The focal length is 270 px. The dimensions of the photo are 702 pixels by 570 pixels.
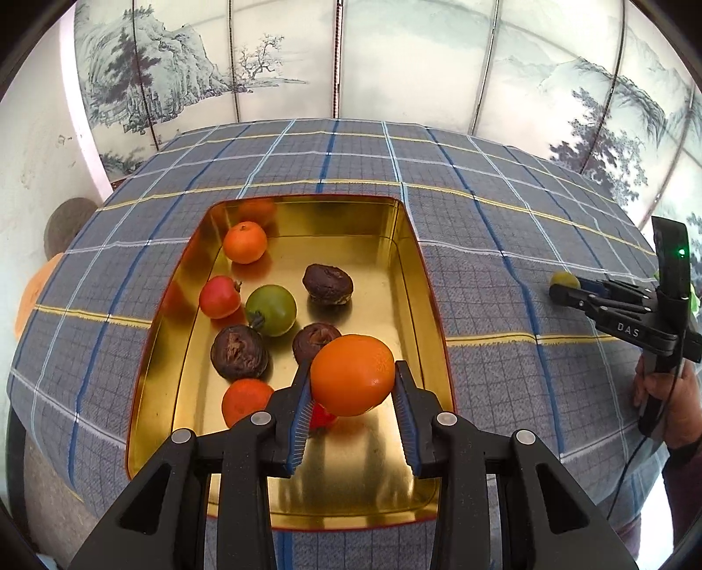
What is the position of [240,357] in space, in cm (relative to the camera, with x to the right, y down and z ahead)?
(-7.0, 3.8, 15.6)

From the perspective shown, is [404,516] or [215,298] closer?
[404,516]

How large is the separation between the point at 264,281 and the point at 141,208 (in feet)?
0.94

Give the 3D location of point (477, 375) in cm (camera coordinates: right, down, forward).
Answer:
(9.4, 5.9, 18.1)

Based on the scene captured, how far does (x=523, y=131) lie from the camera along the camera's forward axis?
699mm

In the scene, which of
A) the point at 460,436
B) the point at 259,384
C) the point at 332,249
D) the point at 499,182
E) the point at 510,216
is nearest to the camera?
the point at 460,436

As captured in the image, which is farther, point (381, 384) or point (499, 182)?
point (499, 182)

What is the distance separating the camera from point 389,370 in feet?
0.34

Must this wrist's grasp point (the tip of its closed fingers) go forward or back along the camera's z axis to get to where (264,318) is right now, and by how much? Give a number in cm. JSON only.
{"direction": "forward", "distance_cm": 4.0}

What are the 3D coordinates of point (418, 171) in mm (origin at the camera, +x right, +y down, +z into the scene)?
(100, -188, 366)

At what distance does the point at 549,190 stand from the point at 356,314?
1.625 feet

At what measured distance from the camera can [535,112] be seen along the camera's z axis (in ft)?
2.03

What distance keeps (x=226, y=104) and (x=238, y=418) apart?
1240mm

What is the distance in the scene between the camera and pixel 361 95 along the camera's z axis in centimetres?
72.0

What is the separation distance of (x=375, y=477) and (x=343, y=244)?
0.20m

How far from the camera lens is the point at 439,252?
10.05 inches

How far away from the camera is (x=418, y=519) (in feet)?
0.31

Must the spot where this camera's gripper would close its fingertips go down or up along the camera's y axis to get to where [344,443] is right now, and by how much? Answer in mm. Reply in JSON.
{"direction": "down", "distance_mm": 56}

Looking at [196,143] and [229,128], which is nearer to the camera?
[196,143]

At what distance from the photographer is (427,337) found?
0.545 ft

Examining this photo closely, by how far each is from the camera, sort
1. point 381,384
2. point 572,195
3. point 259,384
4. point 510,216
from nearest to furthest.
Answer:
1. point 381,384
2. point 259,384
3. point 510,216
4. point 572,195

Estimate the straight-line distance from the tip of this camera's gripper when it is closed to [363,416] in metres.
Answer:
0.05

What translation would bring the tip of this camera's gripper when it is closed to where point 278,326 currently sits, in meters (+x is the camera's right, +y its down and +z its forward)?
(-0.049, -0.014, 0.045)

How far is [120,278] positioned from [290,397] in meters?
0.28

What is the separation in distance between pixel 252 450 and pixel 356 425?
0.11 m

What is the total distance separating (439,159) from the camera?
1.335 feet

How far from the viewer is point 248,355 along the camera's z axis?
0.523ft
